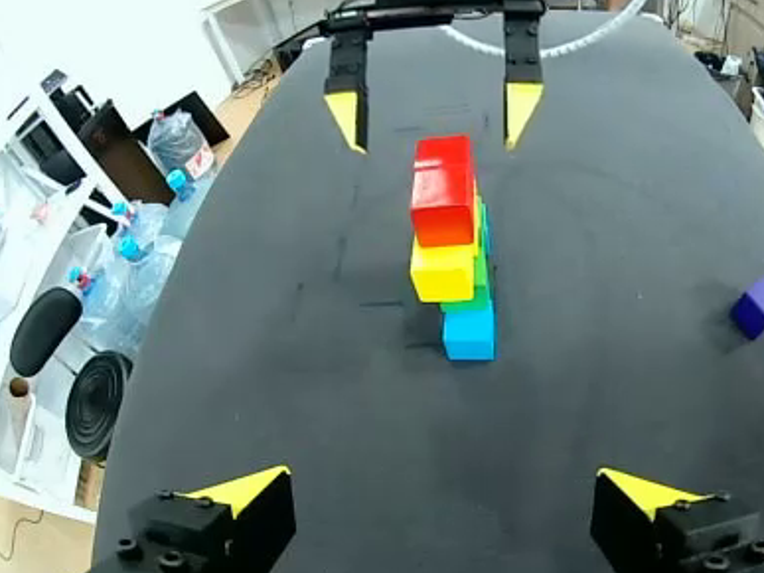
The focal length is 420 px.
Suppose a robot labels objects in order along a horizontal pass, and the small purple cube seen at (763, 303) gets an earlier label than the red cube seen at (443, 206). Did it start at the right or left?
1. right
2. left
1
If a cover slid in from the right edge of the image, would the small purple cube seen at (763, 303) be hidden before or after the blue cube seen at (468, 328)?
1. after
2. before
2
Once the picture is rotated 180 degrees, which would have the smaller top-origin y pixel value, the red cube seen at (443, 206) or the small purple cube seen at (763, 303)?
1. the small purple cube
2. the red cube
1
A horizontal line sweeps down the photo from the top edge. Which of the blue cube seen at (468, 328) or the red cube seen at (443, 206) does it touch first?
1. the blue cube
2. the red cube
2
